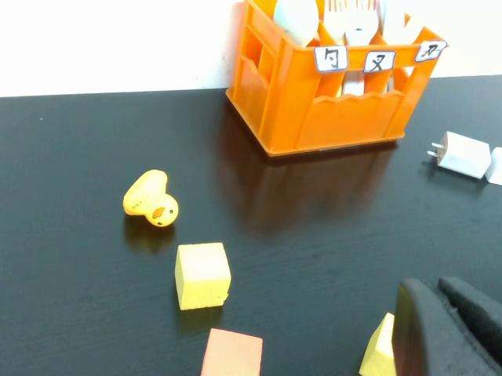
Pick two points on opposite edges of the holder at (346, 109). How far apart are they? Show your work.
Actual size ~ 22.2 cm
Edge pixels: (233, 70), (416, 104)
Size in the image = sqrt((416 - 233)**2 + (104 - 70)**2) = 186 px
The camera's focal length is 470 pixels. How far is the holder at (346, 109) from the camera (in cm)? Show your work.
Distance from the camera = focal length * actual size / size in the image = 470 * 22.2 / 186 = 56.1 cm
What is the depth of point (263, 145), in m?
0.536
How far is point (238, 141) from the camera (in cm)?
55.1
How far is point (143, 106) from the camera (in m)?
0.567
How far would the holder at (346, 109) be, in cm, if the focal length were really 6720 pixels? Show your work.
Distance from the camera = focal length * actual size / size in the image = 6720 * 22.2 / 186 = 802.1 cm
